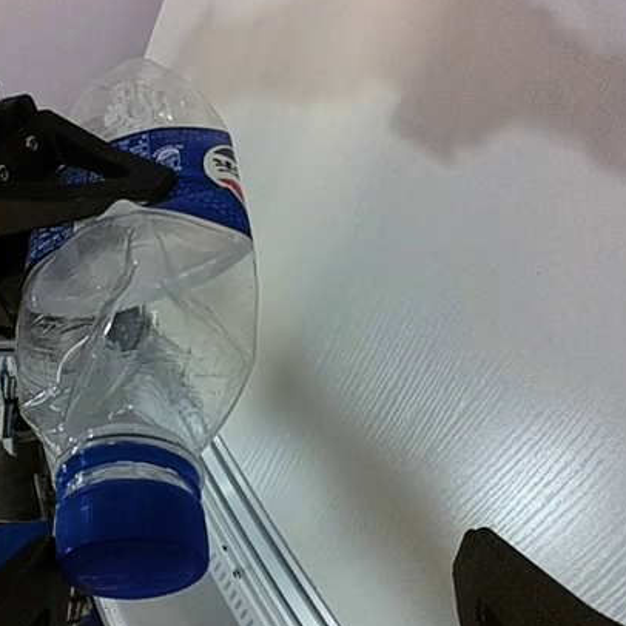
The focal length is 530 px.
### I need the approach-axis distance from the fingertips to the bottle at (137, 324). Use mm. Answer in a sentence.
Measured along the approach axis, the fingertips are short of the bottle at (137, 324) by 48 millimetres.

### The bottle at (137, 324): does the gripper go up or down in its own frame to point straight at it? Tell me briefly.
Move the gripper up.

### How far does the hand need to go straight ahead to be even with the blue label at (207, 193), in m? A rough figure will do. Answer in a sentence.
Depth-wise, along the approach, the blue label at (207, 193) lies in front of the fingers by 0.10 metres.

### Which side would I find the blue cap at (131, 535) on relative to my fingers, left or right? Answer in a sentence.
Aligning the TCP with the blue cap at (131, 535) requires a shift to the left.

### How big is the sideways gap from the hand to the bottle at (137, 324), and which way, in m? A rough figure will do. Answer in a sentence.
Centering the tool tip on the bottle at (137, 324) calls for a sideways translation of 0.03 metres to the left.

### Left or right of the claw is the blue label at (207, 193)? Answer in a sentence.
With the gripper as reference, the blue label at (207, 193) sits to the left.

